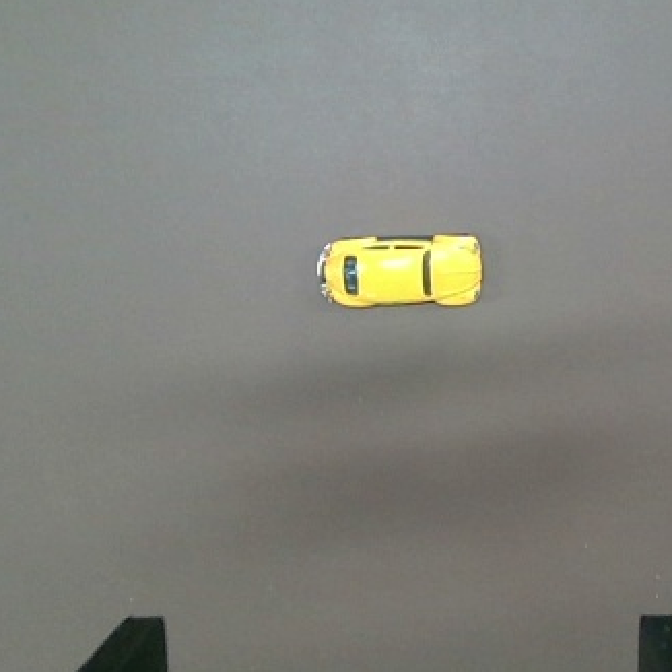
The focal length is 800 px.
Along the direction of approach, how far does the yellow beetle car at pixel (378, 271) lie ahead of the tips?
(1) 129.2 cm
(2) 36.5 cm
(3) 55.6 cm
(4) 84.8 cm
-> (2)
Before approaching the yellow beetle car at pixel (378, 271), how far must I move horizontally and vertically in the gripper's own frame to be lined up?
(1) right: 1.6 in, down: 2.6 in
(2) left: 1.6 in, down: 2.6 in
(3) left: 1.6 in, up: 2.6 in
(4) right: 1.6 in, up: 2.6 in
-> (3)
